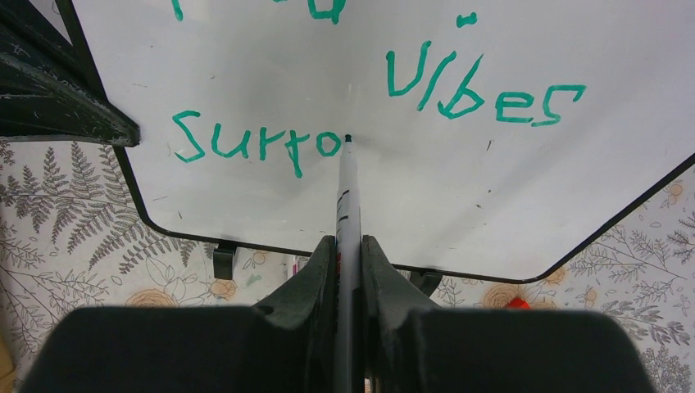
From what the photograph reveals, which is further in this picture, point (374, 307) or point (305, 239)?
point (305, 239)

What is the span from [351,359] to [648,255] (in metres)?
0.37

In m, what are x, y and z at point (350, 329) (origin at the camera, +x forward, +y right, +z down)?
(0.095, 0.000, 0.035)

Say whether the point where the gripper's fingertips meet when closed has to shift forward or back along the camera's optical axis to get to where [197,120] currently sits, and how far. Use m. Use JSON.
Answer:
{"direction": "forward", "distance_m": 0.023}

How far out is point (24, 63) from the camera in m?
0.14

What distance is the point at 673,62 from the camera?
14.2 cm

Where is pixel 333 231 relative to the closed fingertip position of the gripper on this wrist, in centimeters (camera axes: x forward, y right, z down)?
(8.8, -1.0, 0.2)

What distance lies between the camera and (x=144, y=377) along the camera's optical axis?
0.099 feet

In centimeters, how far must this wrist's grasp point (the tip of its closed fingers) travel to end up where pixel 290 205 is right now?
8.0

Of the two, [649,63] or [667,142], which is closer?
[649,63]

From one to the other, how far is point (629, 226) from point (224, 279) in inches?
14.23

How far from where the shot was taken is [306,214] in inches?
8.87

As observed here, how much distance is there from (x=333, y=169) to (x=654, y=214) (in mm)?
330

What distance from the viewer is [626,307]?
1.092ft

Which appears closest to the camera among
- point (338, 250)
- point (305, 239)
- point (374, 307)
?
point (374, 307)

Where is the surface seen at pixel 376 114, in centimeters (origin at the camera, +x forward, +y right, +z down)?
(16.5, 1.2, -4.0)

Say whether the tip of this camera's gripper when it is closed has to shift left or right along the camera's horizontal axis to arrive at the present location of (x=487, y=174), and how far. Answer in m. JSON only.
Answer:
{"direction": "right", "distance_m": 0.075}

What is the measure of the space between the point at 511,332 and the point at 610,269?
0.38 meters

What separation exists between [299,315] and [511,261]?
22.6cm

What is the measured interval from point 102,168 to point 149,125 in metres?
0.12

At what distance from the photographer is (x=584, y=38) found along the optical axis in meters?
0.14

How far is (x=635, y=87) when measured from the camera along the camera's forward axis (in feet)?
0.49

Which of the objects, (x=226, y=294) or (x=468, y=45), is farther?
(x=226, y=294)

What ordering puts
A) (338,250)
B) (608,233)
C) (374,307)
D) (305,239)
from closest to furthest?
(374,307) < (338,250) < (305,239) < (608,233)

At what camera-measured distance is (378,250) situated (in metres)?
0.12

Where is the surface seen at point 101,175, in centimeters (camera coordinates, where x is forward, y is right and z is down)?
(25.6, -18.3, -1.8)

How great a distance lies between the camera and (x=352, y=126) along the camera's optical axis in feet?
0.56
